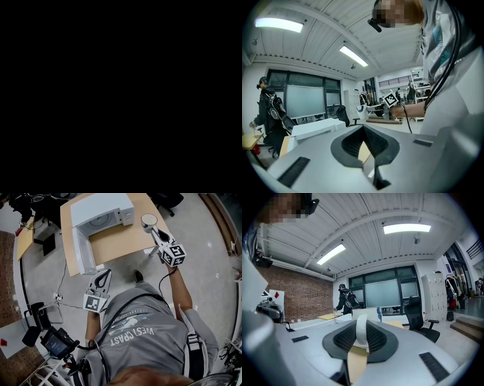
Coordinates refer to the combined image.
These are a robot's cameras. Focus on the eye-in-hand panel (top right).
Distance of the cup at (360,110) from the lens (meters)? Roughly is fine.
0.36 m
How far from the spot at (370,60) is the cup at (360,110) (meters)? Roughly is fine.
2.39 m
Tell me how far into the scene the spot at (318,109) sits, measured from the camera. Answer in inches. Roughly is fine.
85 in
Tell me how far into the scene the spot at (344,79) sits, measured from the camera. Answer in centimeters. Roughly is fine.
328 cm
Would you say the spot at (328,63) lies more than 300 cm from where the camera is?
no
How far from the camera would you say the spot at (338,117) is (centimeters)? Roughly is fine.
133 cm
